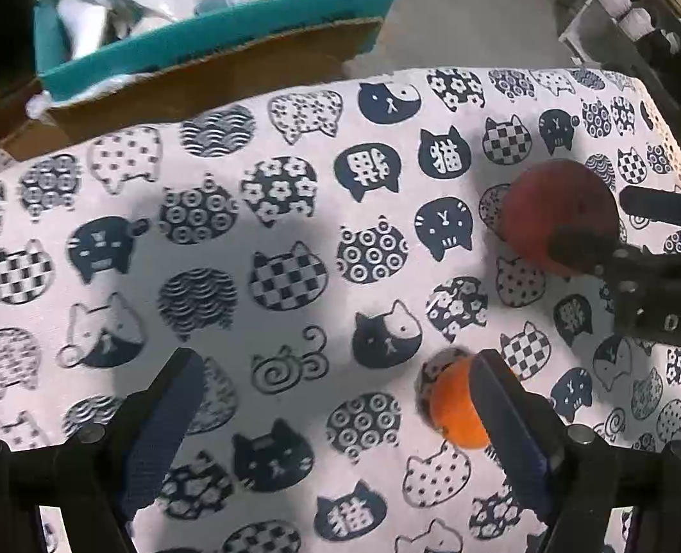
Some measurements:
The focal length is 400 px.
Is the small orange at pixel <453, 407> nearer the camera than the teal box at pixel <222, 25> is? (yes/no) Yes
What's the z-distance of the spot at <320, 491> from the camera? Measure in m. 0.182 m
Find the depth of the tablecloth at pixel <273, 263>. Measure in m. 0.202 m
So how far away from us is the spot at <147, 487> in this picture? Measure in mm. 75 mm
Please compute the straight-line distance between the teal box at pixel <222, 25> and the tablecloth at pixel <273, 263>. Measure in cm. 21.2 cm
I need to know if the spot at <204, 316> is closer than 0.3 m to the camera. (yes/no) Yes
